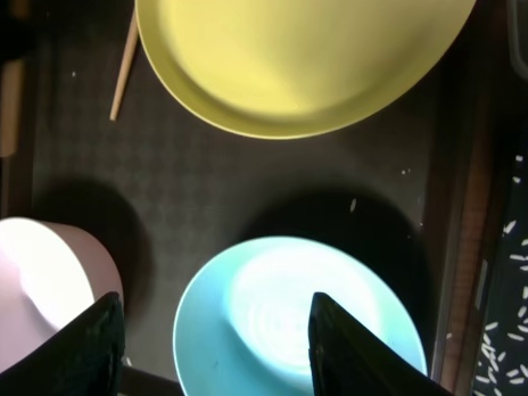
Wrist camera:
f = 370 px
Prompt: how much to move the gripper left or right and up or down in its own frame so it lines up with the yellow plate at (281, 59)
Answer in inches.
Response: To line the gripper up with the yellow plate at (281, 59) in its own frame, it should move 1.6 in to the right and 2.0 in up.

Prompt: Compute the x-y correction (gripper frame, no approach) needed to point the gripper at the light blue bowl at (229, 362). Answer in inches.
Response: Move the gripper 0.4 in to the right and 4.5 in down.

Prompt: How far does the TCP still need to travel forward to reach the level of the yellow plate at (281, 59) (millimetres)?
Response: Estimated 155 mm.

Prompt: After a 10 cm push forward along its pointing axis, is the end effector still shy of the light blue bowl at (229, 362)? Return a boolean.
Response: false

